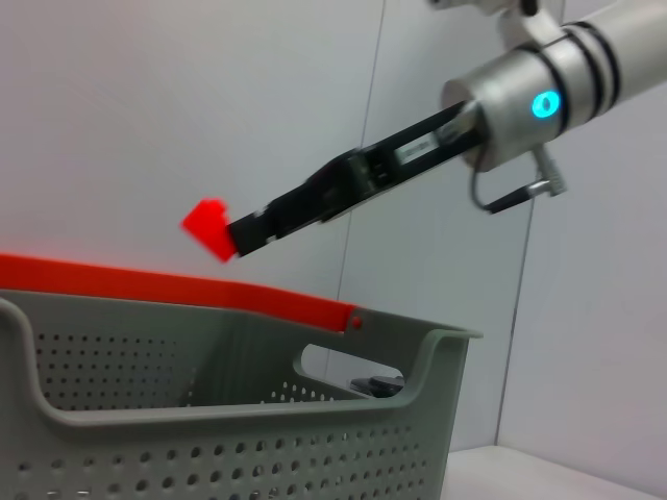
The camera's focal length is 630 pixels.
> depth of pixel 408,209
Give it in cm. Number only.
72.8
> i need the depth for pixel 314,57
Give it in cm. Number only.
60.3
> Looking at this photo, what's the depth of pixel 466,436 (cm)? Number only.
87.9
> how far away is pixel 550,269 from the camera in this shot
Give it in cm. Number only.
91.2
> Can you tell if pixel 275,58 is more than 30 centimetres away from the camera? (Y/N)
Y
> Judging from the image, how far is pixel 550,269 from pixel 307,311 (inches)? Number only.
20.7
